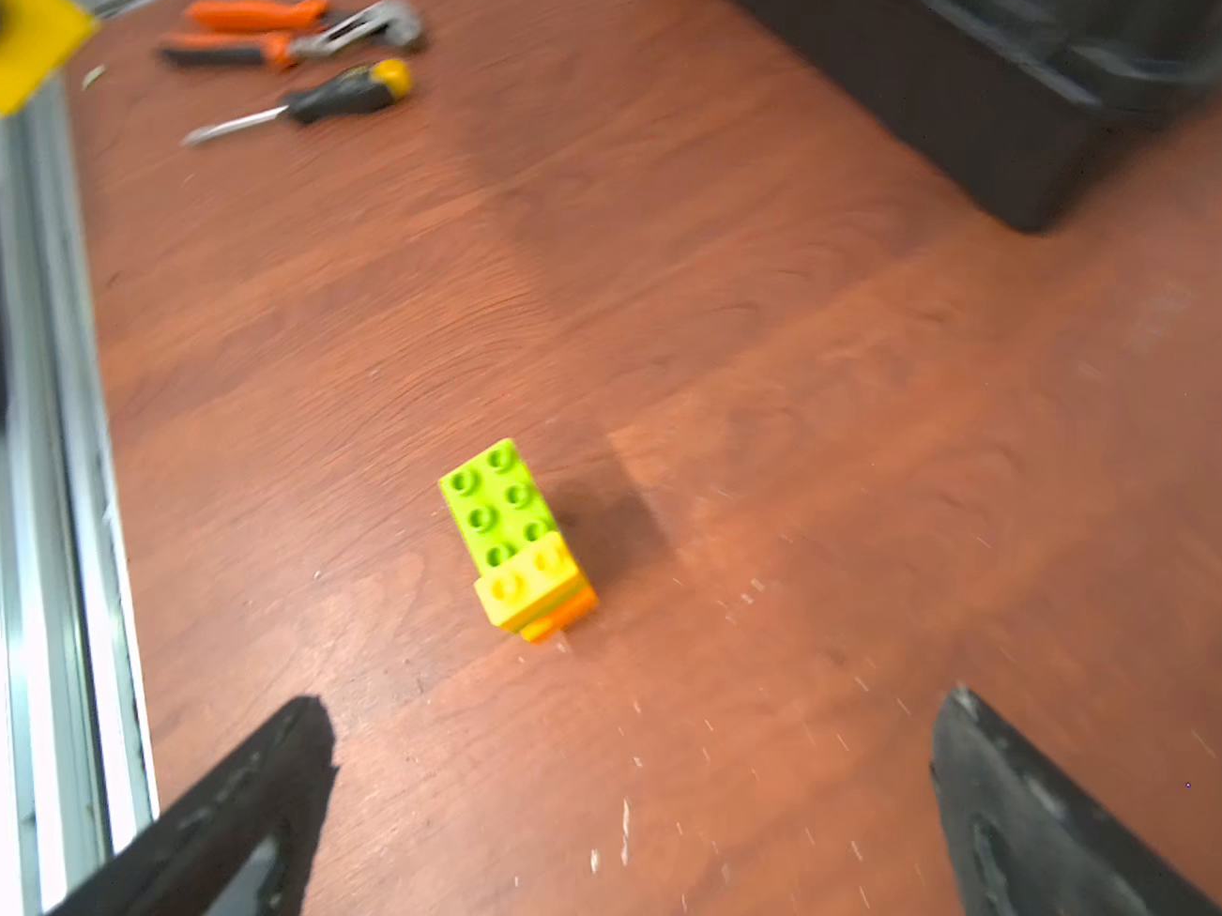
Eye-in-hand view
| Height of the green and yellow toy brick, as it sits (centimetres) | 7.7 |
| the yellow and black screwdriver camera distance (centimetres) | 43.0 |
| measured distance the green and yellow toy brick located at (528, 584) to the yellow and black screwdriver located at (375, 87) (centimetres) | 35.5 |
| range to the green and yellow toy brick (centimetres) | 21.8 |
